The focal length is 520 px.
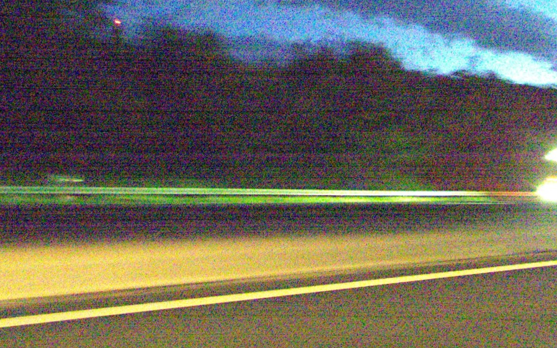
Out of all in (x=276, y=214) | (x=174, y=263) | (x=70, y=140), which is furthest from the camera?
(x=70, y=140)

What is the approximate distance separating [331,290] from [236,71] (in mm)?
27443

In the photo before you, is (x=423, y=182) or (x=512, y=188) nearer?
(x=423, y=182)

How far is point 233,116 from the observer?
35.6m

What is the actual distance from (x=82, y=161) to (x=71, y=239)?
80.1 ft

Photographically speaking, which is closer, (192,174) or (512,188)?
(192,174)

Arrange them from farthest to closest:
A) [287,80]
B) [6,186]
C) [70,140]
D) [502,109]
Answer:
[502,109], [287,80], [70,140], [6,186]

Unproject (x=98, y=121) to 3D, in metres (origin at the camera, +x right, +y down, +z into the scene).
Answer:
(-10.27, -2.88, 28.94)

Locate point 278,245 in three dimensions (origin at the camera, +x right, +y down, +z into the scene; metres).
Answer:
(-0.01, 1.10, 8.32)

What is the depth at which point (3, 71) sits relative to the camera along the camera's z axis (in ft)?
93.6

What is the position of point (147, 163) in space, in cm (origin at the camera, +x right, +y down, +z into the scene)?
(-804, -60, 3148)

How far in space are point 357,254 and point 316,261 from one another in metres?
0.90

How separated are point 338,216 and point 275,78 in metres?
28.9

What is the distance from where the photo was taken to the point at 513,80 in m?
65.7

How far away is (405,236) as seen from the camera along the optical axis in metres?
9.98

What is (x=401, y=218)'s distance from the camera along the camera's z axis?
997cm

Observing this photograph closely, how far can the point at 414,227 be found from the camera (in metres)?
10.1

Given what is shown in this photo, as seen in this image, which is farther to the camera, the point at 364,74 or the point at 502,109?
the point at 502,109

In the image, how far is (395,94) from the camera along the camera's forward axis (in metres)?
41.6

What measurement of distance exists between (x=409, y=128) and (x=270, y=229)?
35.6 metres

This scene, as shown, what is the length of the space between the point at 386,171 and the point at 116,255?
124 ft

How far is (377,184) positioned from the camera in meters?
40.5

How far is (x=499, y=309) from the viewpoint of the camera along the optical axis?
249 inches
